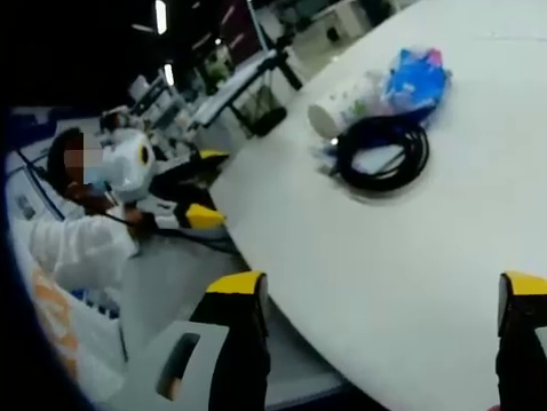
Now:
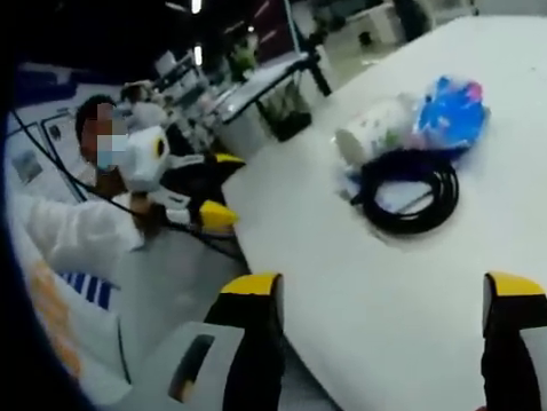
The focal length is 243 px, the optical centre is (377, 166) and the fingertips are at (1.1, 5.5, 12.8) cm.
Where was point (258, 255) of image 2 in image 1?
[249, 248]
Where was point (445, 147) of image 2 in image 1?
[411, 108]
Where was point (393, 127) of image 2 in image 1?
[360, 98]
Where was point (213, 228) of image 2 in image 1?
[202, 229]
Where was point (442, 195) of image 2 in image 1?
[413, 152]
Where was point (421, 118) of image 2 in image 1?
[387, 88]
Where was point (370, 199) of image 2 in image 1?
[347, 166]
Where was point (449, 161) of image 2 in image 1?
[417, 123]
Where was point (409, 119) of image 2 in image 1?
[376, 92]
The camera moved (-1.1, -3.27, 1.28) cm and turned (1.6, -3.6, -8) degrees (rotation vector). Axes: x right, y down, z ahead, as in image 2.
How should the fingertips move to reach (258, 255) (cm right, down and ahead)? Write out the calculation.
Match in image 1: (249, 248)
Lens distortion: too large to triangulate
Depth: about 30.5 cm
Right of the camera: about -17.3 cm
Down from the camera: about 13.0 cm
Offset = (right, down, depth) - fingertips = (-17.3, 13.0, 30.5) - (1.1, 5.5, 12.8) = (-18.4, 7.5, 17.7) cm
Between the fingers? no
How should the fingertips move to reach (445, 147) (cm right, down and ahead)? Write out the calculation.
Match in image 1: (411, 108)
Lens distortion: small
Without the rotation = (411, 108) rotated by (-1.6, 3.6, 8) degrees = (434, 121)
Disparity in y = 121 - 147 = -26 px
Pixels from centre = 121 - 166 = -45 px
Depth = (focal length * move down - pixels from centre * move ahead) / disparity = (243 * (-3.27) - (-45) * 1.28) / (-26) = (-794.61 - (-57.6)) / (-26) = -737.01 / (-26) = 28.3 cm
Right of the camera: about 8.2 cm
Down from the camera: about -2.4 cm
Offset = (right, down, depth) - fingertips = (8.2, -2.4, 28.3) - (1.1, 5.5, 12.8) = (7.1, -7.9, 15.5) cm
Between the fingers? no
